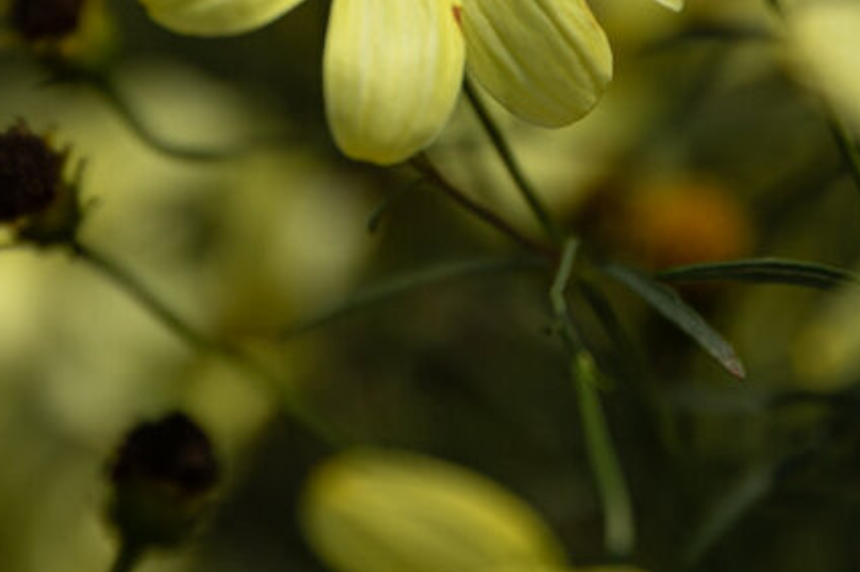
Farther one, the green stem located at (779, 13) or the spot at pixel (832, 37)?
The green stem located at (779, 13)

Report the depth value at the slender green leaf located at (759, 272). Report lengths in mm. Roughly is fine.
183 mm

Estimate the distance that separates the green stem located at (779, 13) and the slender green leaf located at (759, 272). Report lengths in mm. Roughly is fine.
19 mm

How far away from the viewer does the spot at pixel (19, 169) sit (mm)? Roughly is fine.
197 mm

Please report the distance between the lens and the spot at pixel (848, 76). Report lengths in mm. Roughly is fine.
153 mm

